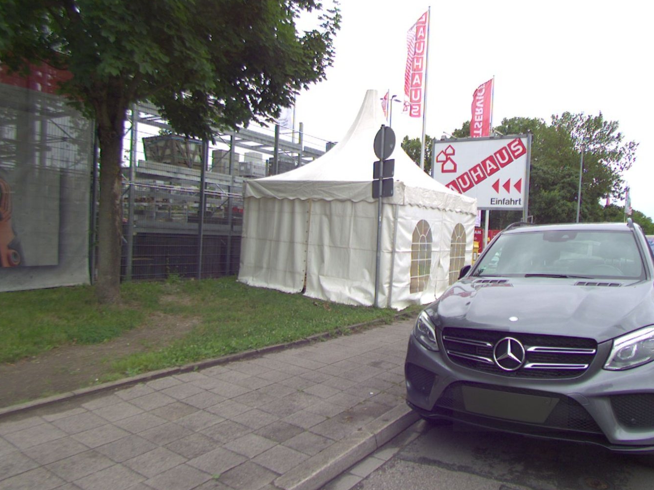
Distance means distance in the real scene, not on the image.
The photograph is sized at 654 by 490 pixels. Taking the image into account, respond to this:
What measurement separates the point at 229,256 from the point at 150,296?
13.1 feet

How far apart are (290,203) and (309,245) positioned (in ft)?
3.52

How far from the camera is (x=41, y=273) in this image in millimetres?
8914

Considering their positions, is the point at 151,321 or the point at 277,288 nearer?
the point at 151,321

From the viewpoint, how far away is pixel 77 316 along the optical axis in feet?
21.6

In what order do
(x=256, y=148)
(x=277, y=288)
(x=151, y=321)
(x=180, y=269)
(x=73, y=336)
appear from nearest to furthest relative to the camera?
(x=73, y=336), (x=151, y=321), (x=277, y=288), (x=180, y=269), (x=256, y=148)

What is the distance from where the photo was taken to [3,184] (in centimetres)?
837

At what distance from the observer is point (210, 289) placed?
9977mm

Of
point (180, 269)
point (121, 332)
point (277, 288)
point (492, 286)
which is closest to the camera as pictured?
point (492, 286)

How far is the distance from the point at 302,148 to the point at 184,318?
344 inches

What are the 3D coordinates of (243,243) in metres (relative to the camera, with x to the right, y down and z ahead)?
(-1.87, -0.04, 11.26)

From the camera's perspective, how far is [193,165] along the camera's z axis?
1195 cm

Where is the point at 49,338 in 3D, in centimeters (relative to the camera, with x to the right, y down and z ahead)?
(-299, 98, 553)

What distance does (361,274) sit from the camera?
9.41 m

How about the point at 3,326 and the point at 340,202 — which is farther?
the point at 340,202

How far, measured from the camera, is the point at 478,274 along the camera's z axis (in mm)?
4605

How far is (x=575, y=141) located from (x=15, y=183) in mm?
69850

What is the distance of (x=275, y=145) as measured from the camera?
13.5 metres

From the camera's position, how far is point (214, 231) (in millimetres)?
12355

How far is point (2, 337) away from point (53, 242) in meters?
4.01

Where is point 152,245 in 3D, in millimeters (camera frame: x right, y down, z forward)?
(-3676, 1, 10639)

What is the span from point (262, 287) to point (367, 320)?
3378mm

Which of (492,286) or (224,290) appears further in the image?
(224,290)
